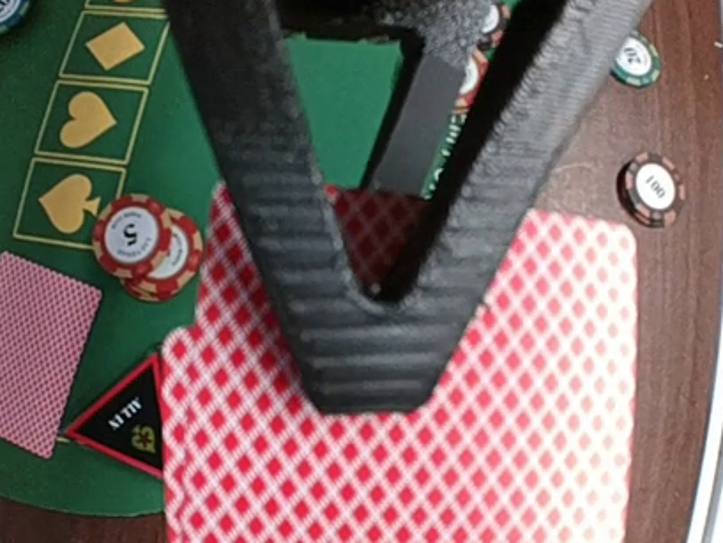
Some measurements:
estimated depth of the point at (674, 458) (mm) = 284
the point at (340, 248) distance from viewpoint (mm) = 62
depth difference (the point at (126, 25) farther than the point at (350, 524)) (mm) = 224
